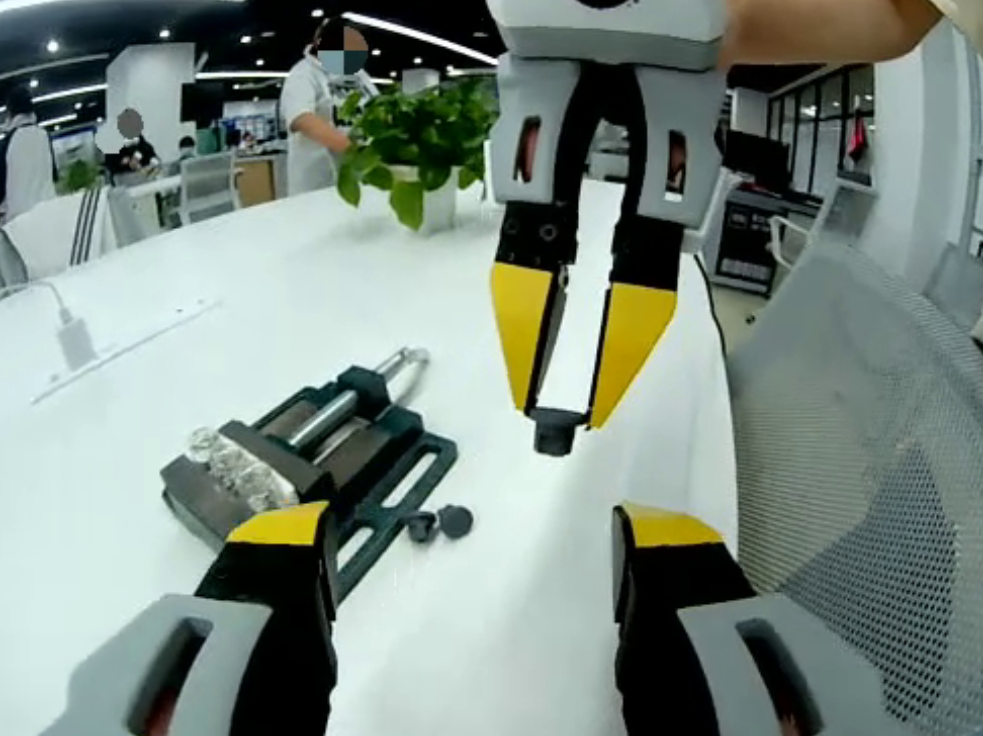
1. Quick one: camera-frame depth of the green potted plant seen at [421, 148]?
Roughly 27.3 in
